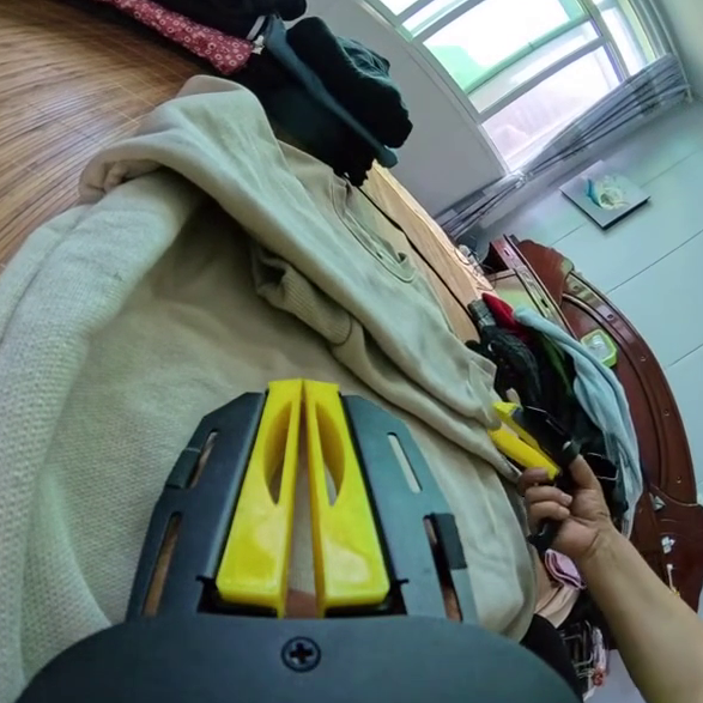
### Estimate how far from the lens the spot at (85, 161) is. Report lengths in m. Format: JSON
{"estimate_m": 0.171}

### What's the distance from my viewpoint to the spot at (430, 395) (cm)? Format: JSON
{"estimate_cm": 34.4}

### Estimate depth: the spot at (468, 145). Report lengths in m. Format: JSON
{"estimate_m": 2.393}

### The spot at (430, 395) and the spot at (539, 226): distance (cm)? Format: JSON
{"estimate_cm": 287.3}

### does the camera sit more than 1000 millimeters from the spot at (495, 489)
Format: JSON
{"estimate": false}

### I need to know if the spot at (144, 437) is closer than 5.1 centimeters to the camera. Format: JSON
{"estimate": false}

